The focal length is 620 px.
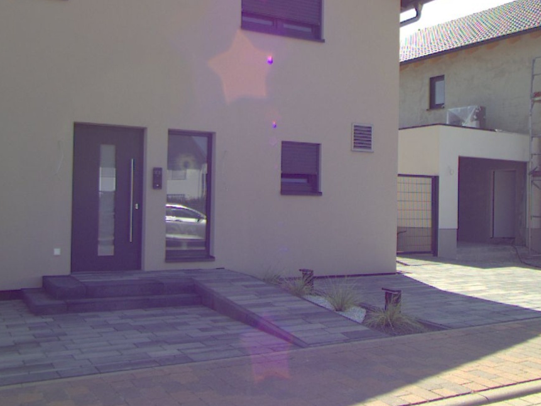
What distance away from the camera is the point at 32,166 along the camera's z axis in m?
8.62

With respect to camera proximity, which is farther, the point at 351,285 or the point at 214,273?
the point at 351,285

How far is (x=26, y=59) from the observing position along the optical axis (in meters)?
8.54

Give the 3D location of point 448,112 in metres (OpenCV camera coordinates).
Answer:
(5.35, -2.63, 18.52)

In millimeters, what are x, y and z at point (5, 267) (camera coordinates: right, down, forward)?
(-3582, 839, 8459)

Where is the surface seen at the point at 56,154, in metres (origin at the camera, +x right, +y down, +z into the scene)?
(-3.01, -0.66, 8.73)

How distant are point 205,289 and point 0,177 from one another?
3.17 metres

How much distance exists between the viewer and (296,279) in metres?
8.78

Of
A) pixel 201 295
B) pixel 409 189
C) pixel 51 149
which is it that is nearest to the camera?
pixel 201 295

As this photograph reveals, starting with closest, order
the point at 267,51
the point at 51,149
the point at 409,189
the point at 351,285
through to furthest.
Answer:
the point at 51,149
the point at 351,285
the point at 267,51
the point at 409,189

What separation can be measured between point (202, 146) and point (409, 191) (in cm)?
727

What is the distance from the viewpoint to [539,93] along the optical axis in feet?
52.4

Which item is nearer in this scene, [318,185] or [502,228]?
[318,185]

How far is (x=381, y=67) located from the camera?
37.5 ft

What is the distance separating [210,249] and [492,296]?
4.24 meters

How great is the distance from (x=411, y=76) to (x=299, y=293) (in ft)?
46.8

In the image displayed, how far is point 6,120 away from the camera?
8425 mm

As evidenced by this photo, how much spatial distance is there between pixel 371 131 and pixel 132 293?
5.56m

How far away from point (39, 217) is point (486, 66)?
14.4 m

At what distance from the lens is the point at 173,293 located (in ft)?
26.3

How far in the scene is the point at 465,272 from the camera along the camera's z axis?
1088cm

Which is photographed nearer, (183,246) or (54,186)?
(54,186)

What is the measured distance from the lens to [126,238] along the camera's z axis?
9.41 meters
